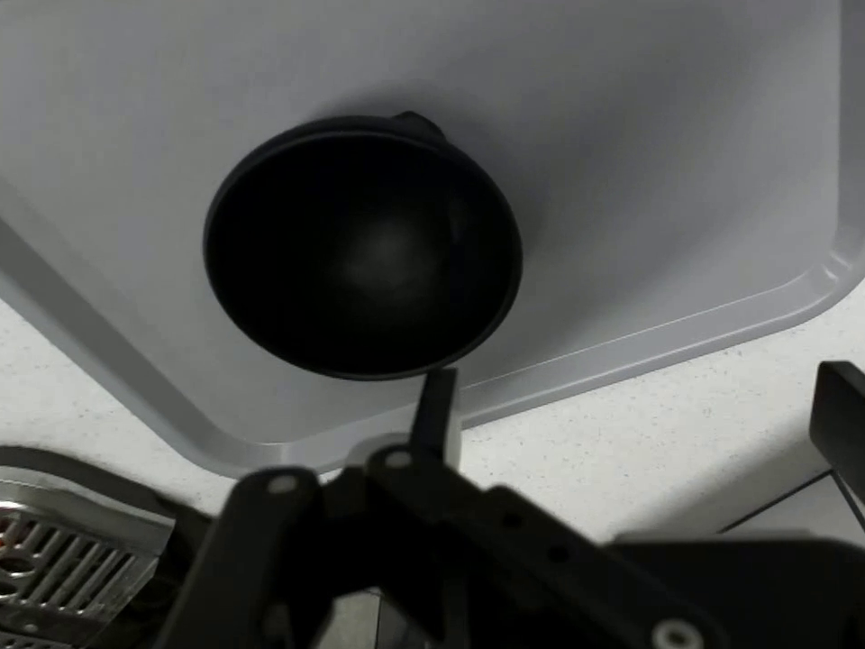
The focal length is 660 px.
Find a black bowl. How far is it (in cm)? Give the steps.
Pixel: (363, 251)
Endpoints: (209, 284), (512, 215)
Apparent size = sqrt((512 - 209)^2 + (284 - 215)^2) = 311 px
Physical size: about 12.0 cm
Depth = focal length * physical size / apparent size = 660 * 12.0 / 311 = 25.5 cm
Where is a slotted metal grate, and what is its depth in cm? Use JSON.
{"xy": [78, 577], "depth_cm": 41.1}
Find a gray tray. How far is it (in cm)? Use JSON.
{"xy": [678, 170], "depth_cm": 32.1}
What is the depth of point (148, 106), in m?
0.270
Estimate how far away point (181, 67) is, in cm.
26.2
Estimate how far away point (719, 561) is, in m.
0.090
